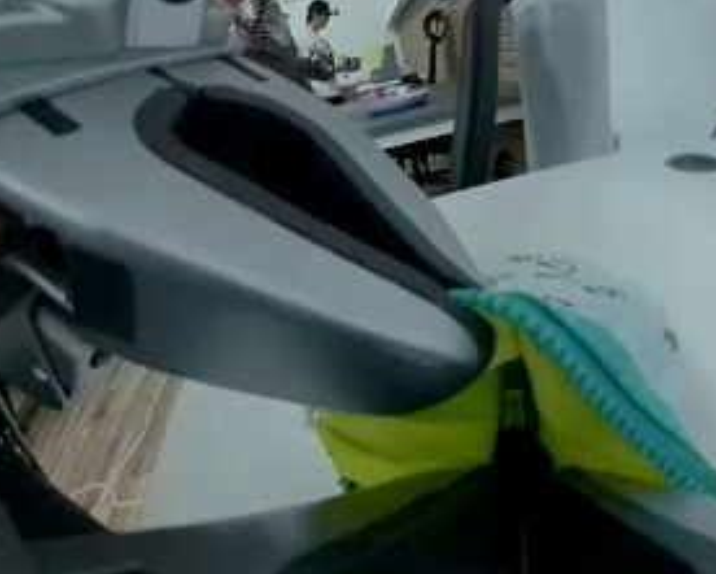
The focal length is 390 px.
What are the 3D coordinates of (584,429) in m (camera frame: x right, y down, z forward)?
(0.053, 0.037, 0.083)

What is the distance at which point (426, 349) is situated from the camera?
0.236ft

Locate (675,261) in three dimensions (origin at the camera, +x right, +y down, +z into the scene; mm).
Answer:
(211, -18, 205)

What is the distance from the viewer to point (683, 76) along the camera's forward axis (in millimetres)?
407

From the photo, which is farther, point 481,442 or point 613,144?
point 613,144

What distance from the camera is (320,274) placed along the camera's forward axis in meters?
0.073

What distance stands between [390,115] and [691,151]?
104.4 centimetres

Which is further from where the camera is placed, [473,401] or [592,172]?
[592,172]

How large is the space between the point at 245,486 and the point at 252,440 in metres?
0.029

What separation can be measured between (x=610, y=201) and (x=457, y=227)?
15.0 centimetres

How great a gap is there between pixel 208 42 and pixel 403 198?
7.4cm

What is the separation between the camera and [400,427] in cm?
10.9

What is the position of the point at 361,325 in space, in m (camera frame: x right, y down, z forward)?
(0.001, 0.007, 0.070)

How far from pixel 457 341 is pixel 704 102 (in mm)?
690

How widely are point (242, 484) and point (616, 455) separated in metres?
0.181

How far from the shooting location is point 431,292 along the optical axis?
8.0 cm

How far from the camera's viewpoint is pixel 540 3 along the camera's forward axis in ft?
1.905

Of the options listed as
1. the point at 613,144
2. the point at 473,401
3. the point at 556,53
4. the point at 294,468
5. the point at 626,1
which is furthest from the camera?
the point at 556,53

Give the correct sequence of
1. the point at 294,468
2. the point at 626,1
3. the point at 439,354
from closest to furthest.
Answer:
the point at 439,354, the point at 294,468, the point at 626,1

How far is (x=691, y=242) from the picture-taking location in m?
0.214

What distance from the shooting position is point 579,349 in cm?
6.6

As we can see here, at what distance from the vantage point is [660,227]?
9.59 inches
